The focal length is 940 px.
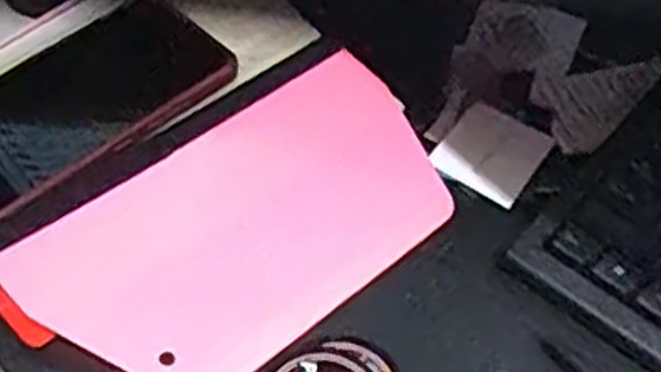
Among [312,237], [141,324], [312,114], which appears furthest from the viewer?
[312,114]

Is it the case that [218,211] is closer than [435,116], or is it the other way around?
[218,211]

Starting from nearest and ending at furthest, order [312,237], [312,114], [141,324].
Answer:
[141,324]
[312,237]
[312,114]

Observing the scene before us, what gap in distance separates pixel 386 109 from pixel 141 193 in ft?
0.481

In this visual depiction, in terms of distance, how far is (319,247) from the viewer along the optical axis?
45.7 centimetres

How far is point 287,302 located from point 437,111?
0.159 meters

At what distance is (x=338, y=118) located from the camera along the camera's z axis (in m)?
0.510

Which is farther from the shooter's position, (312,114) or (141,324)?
(312,114)

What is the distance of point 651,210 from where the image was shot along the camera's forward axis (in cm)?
47.1

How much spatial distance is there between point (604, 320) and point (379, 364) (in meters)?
0.108

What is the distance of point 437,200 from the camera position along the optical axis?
48.9cm

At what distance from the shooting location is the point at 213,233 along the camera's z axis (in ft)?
1.461

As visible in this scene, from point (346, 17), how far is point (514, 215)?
13.7 centimetres

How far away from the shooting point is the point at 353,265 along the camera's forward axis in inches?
17.96

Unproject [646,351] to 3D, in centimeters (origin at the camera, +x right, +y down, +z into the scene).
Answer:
(14.5, 7.6, 43.4)

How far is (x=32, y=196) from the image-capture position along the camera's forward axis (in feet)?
1.478

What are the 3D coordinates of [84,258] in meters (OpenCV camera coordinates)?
(-0.112, 0.033, 0.431)

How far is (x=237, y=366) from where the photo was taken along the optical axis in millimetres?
417

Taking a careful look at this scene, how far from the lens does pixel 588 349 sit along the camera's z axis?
43.5 cm

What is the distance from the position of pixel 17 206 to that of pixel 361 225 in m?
0.166

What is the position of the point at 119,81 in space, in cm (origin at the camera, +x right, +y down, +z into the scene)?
(-12.7, -6.3, 57.1)

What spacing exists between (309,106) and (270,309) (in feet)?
0.417

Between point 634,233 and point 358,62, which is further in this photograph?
point 358,62
